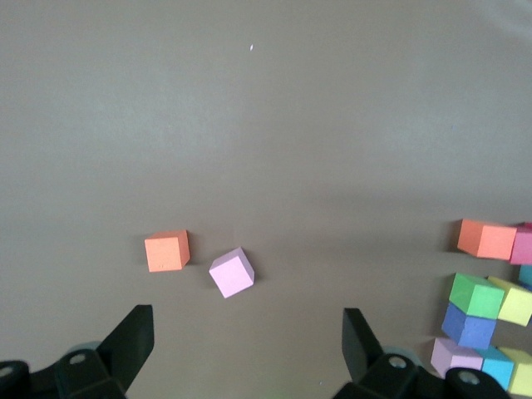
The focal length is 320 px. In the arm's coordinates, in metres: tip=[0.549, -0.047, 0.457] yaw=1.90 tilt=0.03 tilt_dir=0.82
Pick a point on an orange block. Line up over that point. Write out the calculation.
Orange block: pixel (167, 247)
Where the gripper would land: (260, 208)
Offset right in the picture ≈ -0.166 m
Offset up in the picture ≈ -0.059 m
Picture right, in the arm's axes = (cos(yaw), sin(yaw)) = (cos(1.90), sin(1.90)) = (-0.323, 0.946)
Picture up, in the arm's axes = (-sin(yaw), cos(yaw)) = (-0.946, -0.323)
Move = offset right × picture right + offset up × picture up = -0.166 × (-0.323, 0.946) + (-0.059) × (-0.946, -0.323) = (0.109, -0.138) m
Goal = tip + move = (0.549, -0.047) + (0.109, -0.138) = (0.658, -0.185) m
Distance to move = √(0.109² + (-0.138)²) = 0.176 m
Already lined up (within 0.02 m)? 0.176 ≥ 0.02, so no
